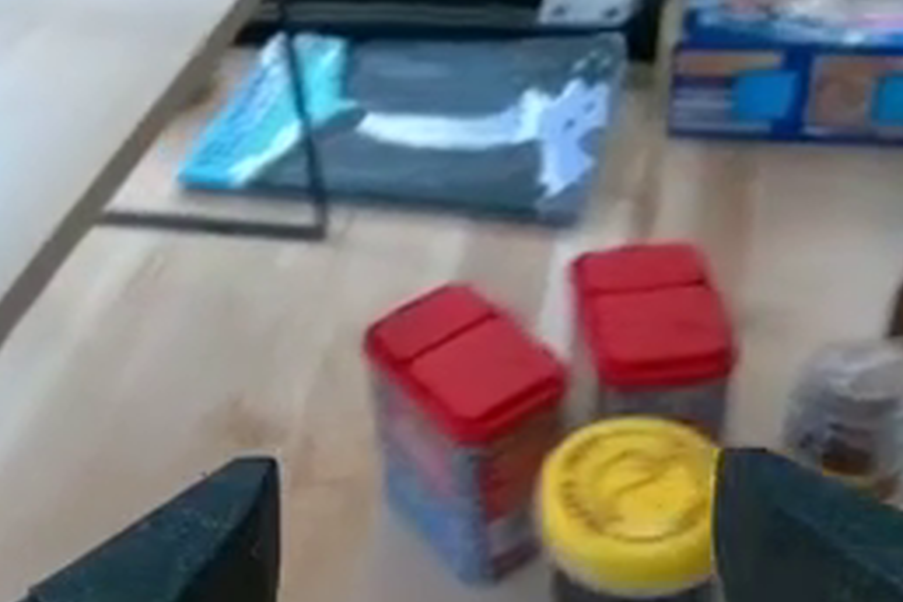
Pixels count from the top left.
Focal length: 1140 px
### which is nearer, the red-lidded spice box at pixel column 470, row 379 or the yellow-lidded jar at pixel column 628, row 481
yellow-lidded jar

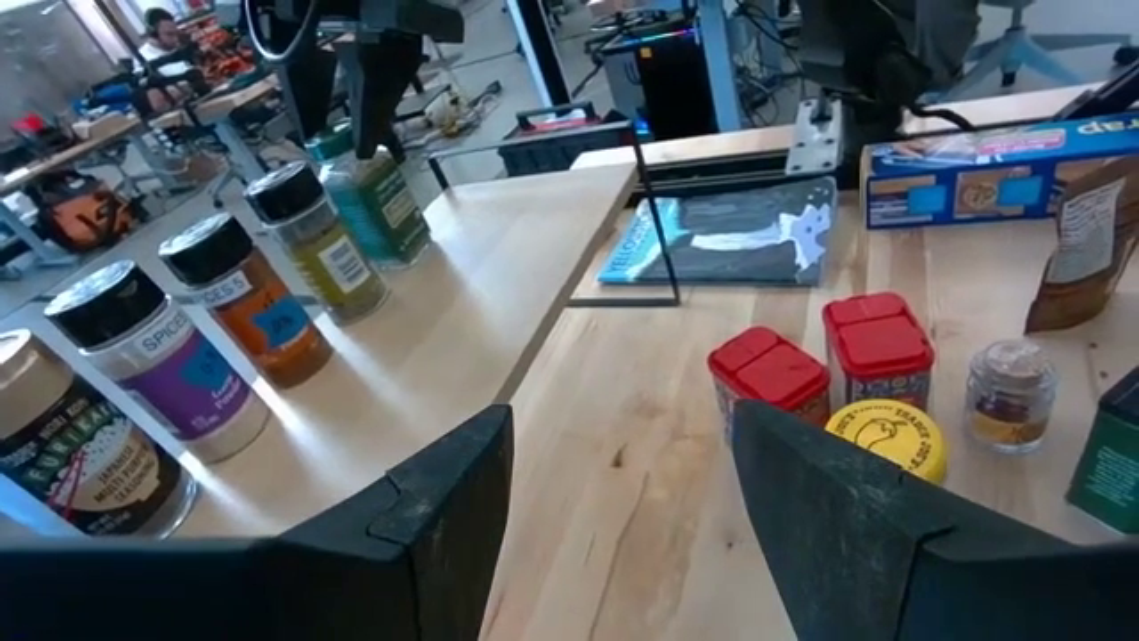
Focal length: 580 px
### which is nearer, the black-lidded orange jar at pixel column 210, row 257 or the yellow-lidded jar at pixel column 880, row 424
yellow-lidded jar

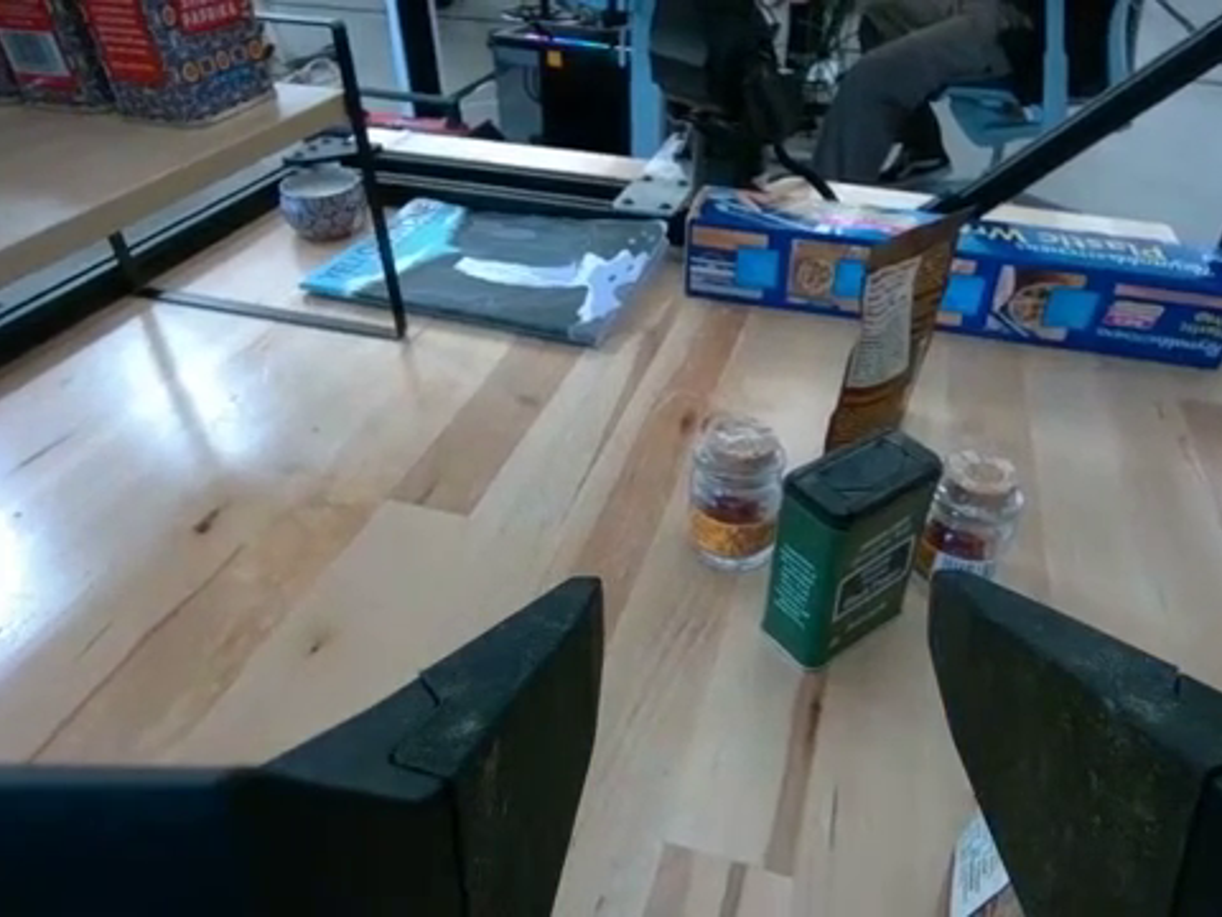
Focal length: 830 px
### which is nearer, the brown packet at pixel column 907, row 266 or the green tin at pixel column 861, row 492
green tin

